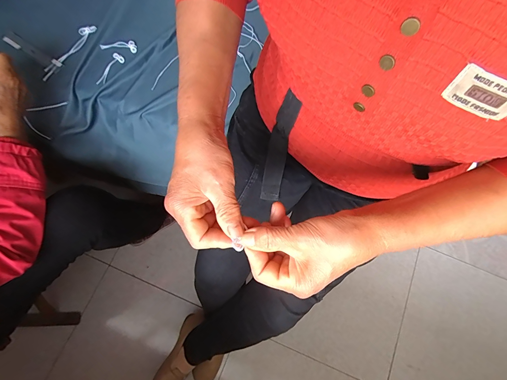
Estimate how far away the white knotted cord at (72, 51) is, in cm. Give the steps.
Opposite edges: (91, 25), (43, 80)
True size ≈ 15.8 cm
Size in the image = √((91 - 43)² + (80 - 25)²) = 73 px
Focal length ≈ 270 px
Distance from the camera = focal length · true size / size in the image = 270 · 15.8 / 73 = 58.4 cm
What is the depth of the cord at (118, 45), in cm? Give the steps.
Opposite edges: (99, 44), (137, 49)
True size ≈ 8.6 cm
Size in the image = √((137 - 99)² + (49 - 44)²) = 38 px
Distance from the camera = focal length · true size / size in the image = 270 · 8.6 / 38 = 61.1 cm
